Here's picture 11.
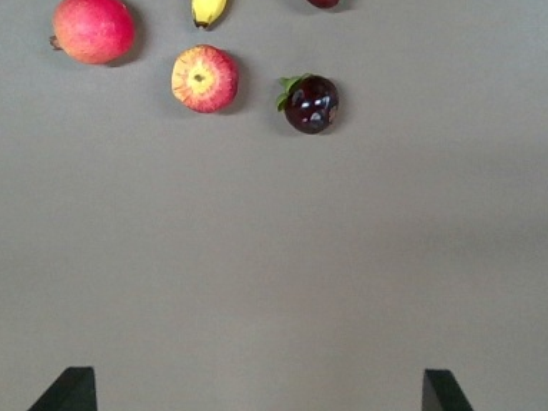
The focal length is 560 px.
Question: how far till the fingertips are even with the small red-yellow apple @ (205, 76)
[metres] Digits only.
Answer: 0.407

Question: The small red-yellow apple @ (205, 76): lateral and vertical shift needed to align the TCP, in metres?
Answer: 0.079 left, then 0.139 up

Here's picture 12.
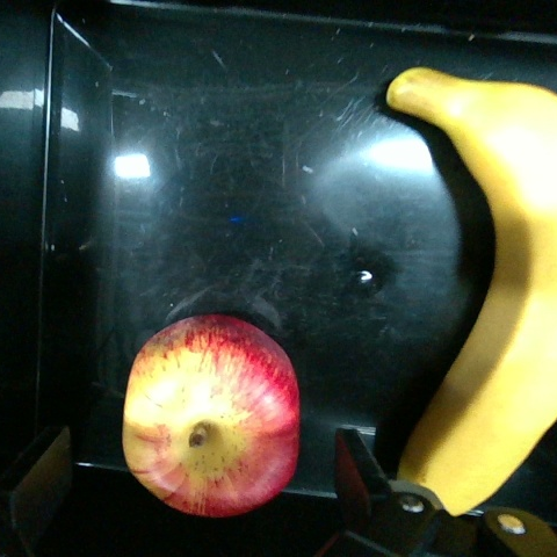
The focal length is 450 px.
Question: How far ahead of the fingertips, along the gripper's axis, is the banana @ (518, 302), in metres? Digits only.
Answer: 0.011

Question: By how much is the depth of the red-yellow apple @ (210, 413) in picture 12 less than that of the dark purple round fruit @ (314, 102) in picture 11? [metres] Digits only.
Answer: 0.417

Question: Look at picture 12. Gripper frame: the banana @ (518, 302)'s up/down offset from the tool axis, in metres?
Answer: 0.054 up

